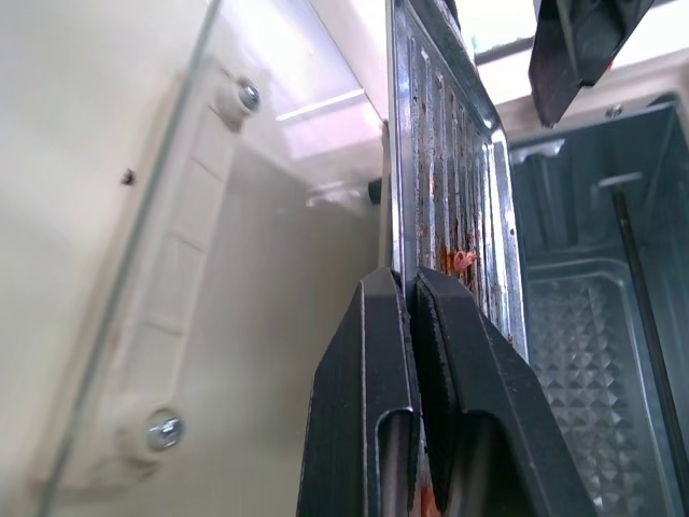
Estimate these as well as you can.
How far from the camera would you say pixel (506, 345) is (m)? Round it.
0.07 meters
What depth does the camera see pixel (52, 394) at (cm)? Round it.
11 centimeters
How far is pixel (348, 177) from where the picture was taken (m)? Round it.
0.30 meters
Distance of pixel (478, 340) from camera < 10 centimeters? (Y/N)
Y
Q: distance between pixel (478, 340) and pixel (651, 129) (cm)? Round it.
23 centimeters
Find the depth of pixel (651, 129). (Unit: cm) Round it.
22 centimeters
